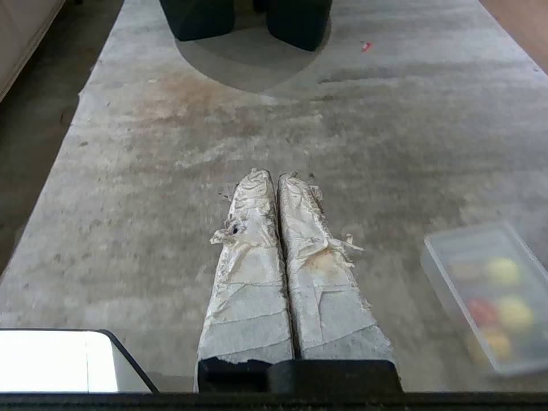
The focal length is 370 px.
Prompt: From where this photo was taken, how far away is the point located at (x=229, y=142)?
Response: 105.2 cm

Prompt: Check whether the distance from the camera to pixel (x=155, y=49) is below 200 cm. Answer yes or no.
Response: yes

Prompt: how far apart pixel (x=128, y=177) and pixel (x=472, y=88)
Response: 106.3 cm

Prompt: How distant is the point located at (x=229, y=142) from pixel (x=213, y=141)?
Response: 4.9 cm

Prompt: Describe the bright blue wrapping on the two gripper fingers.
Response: The wrapping on the gripper fingers is whitish, not bright blue.

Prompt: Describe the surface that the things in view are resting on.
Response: A mottled grey flat surface

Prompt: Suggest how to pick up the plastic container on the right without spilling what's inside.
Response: Keep it level and grip gently

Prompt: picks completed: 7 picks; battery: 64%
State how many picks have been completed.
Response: 7 picks

